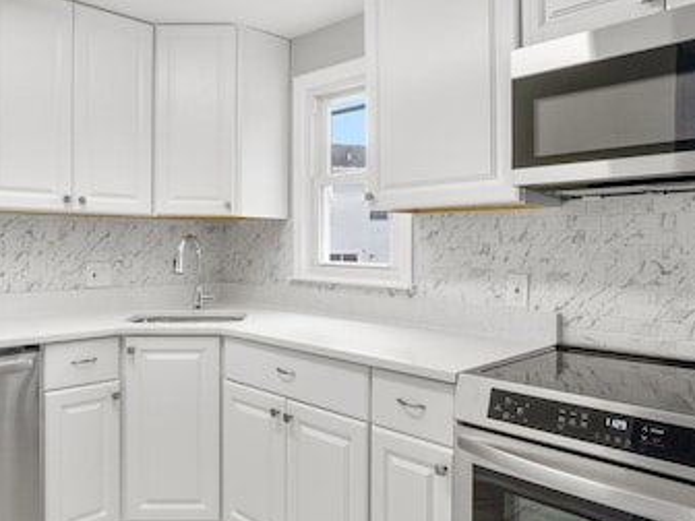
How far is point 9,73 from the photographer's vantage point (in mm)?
2352

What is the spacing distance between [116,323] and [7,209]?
63 cm

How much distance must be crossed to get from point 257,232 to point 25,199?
3.95 feet

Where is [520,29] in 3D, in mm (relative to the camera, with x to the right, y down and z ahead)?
(514, -695, 1856)

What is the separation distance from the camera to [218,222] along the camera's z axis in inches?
136

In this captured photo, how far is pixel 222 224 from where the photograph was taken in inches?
137

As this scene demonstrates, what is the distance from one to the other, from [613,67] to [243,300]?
2.25 m

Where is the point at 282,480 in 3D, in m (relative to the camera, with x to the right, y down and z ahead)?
(-0.24, 0.79, 2.18)

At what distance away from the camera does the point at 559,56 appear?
5.57 feet

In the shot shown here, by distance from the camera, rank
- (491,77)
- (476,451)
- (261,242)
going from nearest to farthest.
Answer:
(476,451) → (491,77) → (261,242)

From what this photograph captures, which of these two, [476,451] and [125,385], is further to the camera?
[125,385]

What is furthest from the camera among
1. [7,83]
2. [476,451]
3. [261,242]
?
[261,242]

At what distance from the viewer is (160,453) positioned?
241 cm

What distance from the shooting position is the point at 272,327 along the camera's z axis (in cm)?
244

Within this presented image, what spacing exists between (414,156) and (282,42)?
1333 millimetres

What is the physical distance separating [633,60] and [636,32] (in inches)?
2.8

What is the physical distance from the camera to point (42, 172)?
2.45 m

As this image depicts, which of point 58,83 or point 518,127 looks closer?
point 518,127

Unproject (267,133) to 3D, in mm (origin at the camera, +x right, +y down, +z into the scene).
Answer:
(-405, -637, 3007)

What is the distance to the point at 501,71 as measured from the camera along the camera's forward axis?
1.89m

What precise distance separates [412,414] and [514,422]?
1.16 ft

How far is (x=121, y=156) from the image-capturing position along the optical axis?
2.70 m

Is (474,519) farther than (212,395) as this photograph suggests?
No
